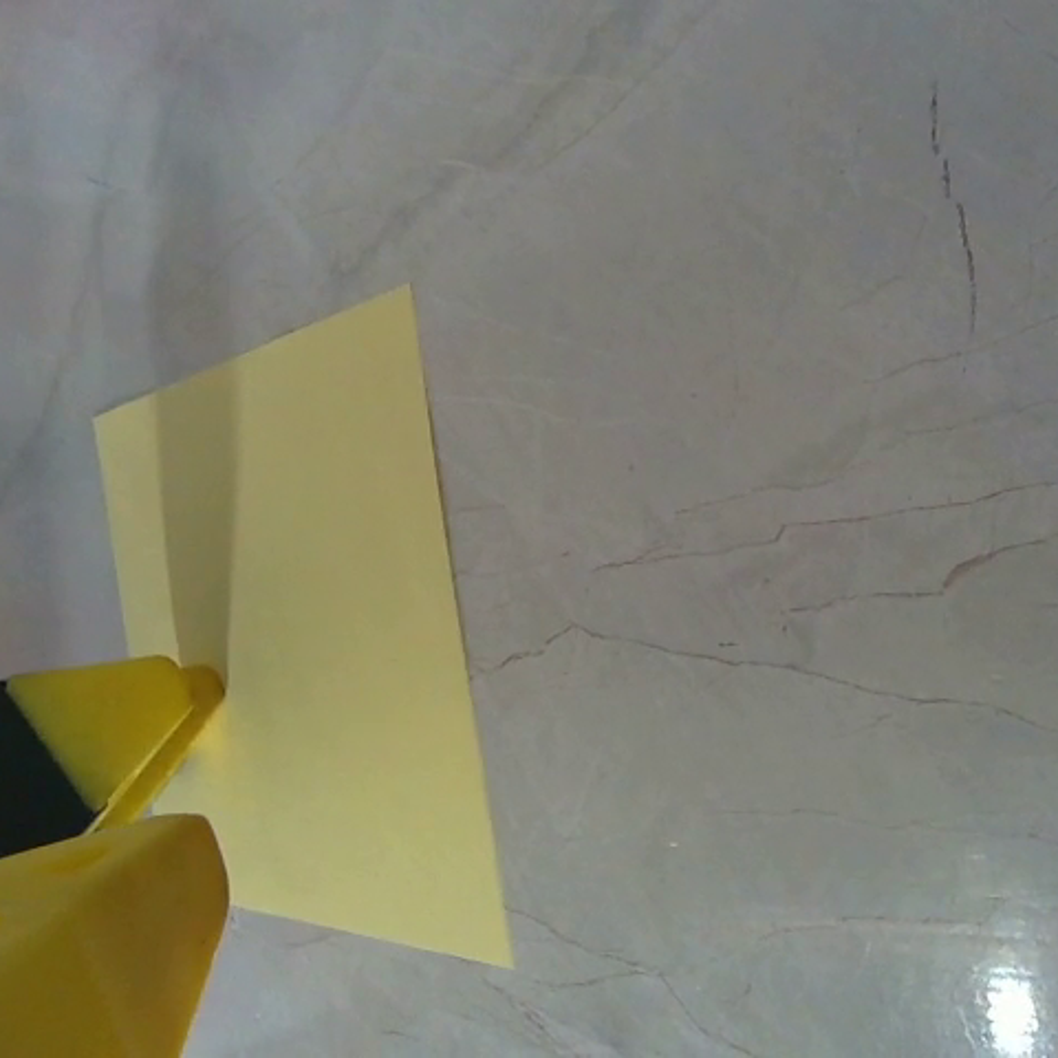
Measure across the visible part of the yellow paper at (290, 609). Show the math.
True span ≈ 18.7 cm
Endpoints: (251, 352), (339, 928)
Span in the image = √((339 − 251)² + (928 − 352)²) = 583 px
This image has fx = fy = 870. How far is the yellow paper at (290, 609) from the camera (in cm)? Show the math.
Depth = focal length × true span / span in the image = 870 × 18.7 / 583 = 27.9 cm
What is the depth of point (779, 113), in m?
0.173
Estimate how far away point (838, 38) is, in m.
0.165
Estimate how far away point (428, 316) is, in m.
0.231
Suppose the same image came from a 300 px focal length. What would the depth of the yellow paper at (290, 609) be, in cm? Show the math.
Depth = focal length × true span / span in the image = 300 × 18.7 / 583 = 9.6 cm
